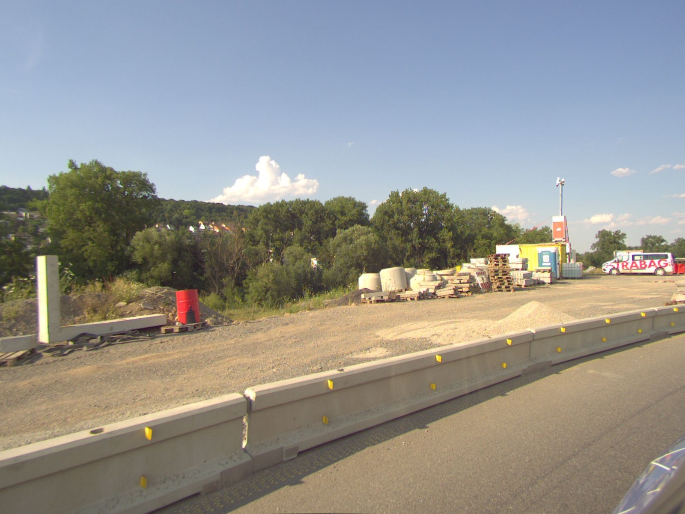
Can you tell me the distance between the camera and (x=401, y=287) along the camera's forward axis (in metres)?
20.7

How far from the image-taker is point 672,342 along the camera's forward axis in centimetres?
725

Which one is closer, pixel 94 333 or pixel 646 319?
pixel 646 319

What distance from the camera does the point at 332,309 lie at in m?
14.8

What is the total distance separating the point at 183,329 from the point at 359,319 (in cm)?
462

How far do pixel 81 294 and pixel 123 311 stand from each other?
1.29 metres

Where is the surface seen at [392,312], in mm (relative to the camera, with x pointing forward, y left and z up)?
(12459, -1440, -1538)

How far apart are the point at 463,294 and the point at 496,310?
4.54 m

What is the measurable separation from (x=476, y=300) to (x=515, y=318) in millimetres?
7451

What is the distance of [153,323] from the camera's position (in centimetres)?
1073

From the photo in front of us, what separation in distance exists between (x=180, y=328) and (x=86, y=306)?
110 inches

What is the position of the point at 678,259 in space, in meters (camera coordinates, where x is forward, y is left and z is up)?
(37.89, -28.87, -0.23)

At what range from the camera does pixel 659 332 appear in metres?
7.71

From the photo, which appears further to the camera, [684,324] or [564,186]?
[564,186]

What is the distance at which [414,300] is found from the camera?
1605cm

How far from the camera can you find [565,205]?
128 ft

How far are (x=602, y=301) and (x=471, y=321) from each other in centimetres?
811

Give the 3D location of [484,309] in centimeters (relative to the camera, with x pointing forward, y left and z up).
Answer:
(1303, -429, -150)

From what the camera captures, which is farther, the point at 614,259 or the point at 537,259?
the point at 614,259

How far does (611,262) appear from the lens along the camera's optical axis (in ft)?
133

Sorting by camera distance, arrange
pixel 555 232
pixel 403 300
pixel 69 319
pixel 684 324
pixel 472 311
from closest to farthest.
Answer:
pixel 684 324, pixel 69 319, pixel 472 311, pixel 403 300, pixel 555 232

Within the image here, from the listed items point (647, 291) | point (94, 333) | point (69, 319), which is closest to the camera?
point (94, 333)

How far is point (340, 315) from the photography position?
12.2 metres
